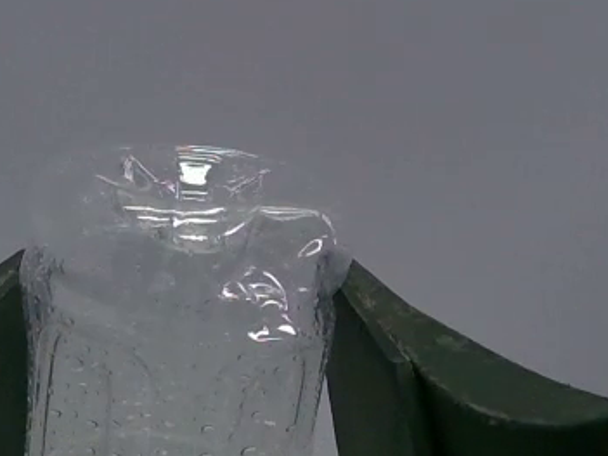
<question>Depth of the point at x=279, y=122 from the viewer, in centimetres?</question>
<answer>Close to 57.3 cm.</answer>
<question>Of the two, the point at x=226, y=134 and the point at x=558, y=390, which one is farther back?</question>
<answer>Probably the point at x=226, y=134.</answer>
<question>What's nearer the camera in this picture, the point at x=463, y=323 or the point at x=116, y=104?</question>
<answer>Looks like the point at x=116, y=104.</answer>
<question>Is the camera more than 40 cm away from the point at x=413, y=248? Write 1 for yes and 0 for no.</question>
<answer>1</answer>
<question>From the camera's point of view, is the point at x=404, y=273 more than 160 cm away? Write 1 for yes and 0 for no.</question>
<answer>0</answer>
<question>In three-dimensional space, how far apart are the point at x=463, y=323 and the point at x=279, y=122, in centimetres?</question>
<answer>That's roughly 32.8 cm.</answer>
